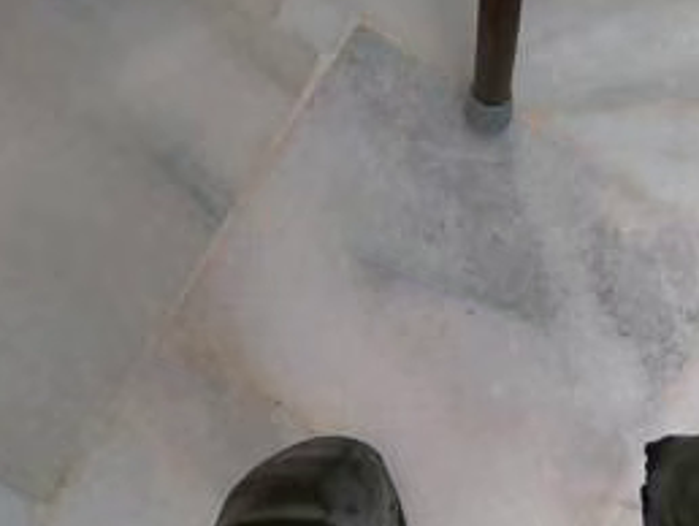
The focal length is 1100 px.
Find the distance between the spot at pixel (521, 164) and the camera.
about 658 millimeters
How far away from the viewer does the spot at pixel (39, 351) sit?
about 678 millimeters
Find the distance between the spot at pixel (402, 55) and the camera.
about 670 millimeters
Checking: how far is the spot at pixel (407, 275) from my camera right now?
about 660 millimeters
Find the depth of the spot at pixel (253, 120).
about 677 millimeters
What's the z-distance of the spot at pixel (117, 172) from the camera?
about 683 millimeters
